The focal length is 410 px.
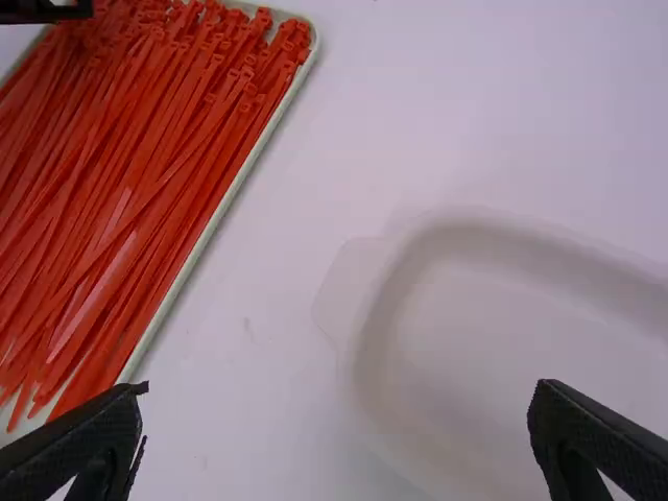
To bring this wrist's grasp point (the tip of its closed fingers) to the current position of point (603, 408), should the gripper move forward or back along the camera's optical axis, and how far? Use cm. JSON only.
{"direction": "back", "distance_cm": 1.8}

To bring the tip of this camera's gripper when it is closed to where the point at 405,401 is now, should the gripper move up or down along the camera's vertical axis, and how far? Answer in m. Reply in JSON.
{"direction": "down", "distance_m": 0.049}

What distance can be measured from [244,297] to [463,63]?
239 mm

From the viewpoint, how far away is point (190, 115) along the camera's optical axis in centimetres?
31.0

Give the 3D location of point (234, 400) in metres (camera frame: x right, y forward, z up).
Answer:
(-0.062, 0.250, -0.089)

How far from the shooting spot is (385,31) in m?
0.332

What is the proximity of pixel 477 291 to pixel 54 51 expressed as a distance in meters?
0.409

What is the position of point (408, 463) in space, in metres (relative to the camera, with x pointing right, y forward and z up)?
(0.034, 0.191, -0.098)

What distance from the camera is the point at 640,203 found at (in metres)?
0.254

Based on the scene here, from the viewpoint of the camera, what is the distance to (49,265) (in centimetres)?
28.7

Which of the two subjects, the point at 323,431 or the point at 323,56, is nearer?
the point at 323,431

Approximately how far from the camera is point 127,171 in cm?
30.3

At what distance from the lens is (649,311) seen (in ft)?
0.723

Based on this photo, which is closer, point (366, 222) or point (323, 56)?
point (366, 222)

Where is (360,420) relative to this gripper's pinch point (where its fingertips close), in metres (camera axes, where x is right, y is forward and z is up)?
(0.012, 0.103, -0.045)

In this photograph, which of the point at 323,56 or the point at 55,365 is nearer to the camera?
the point at 55,365

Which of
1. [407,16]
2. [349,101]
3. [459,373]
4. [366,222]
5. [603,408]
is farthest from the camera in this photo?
[407,16]

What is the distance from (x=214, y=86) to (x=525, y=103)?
0.234m

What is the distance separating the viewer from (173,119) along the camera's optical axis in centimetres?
31.3

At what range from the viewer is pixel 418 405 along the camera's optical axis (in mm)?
233

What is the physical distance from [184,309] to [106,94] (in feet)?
0.635

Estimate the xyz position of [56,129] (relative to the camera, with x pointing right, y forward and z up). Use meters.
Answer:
(-0.227, 0.330, 0.102)

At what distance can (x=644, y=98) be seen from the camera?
0.914 feet

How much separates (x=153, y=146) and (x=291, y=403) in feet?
0.699

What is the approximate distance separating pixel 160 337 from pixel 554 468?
0.810 feet

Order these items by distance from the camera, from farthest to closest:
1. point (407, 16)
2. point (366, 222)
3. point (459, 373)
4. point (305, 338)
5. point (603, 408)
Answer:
point (407, 16)
point (366, 222)
point (305, 338)
point (459, 373)
point (603, 408)

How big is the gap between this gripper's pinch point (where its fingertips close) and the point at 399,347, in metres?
0.157
